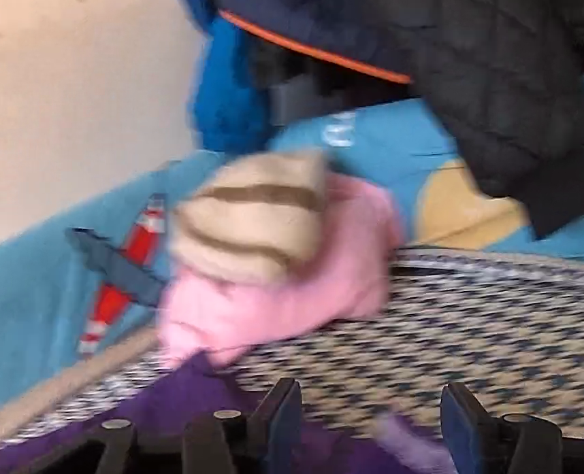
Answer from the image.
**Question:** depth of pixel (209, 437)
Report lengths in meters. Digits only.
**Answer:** 0.083

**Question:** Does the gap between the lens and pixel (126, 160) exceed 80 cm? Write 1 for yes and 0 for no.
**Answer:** 0

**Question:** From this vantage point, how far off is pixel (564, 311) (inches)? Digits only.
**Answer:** 11.3

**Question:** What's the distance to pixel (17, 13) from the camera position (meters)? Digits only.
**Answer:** 0.533

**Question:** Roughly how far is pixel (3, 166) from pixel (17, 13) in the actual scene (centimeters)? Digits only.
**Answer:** 19.7

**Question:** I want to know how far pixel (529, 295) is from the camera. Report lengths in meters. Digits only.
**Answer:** 0.315

